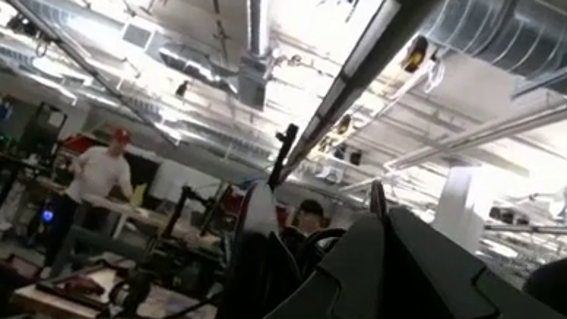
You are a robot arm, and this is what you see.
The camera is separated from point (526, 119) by 3.852m.
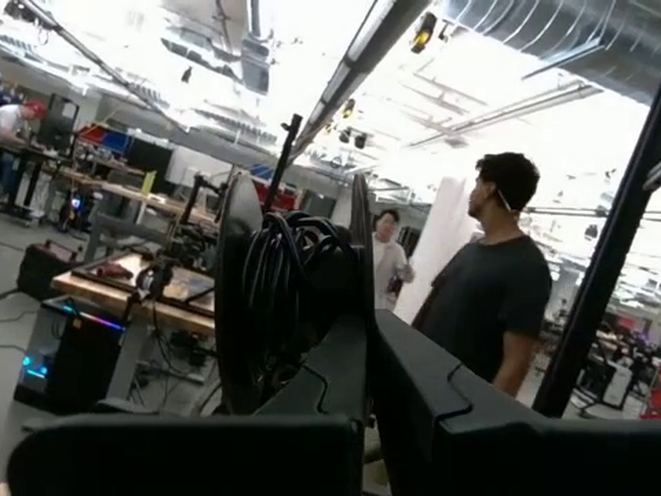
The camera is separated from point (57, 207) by 5.264m.
